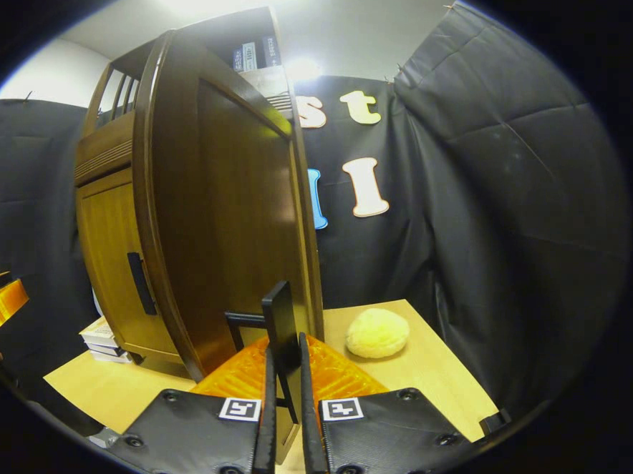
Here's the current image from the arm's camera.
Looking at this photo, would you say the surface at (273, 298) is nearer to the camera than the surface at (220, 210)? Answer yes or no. Yes.
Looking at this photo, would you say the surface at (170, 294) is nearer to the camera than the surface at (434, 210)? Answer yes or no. Yes.
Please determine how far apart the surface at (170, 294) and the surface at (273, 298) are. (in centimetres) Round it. 5 centimeters.
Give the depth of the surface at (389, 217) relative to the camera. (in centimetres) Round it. 114 centimeters.
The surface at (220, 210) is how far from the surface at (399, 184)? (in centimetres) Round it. 115 centimeters.
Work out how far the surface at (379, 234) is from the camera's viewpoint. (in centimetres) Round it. 115 centimeters.
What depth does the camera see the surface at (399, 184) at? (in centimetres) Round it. 113 centimeters.
